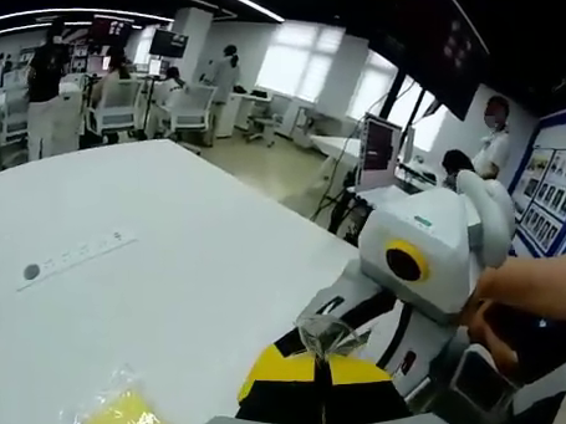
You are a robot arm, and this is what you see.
### Guess how far point 307,379 is from the lens. In mm, please.
80 mm

### Point 320,199 vs point 238,204, which is nearer the lens?
point 238,204

### Compute the depth of point 263,179 in camera coordinates. In mm, please.
3123 mm

### distance camera point 493,327
In mm, please.
669 mm

### Work out how far point 516,195 is from the camera's viewpoint. In mm, please.
2686 mm

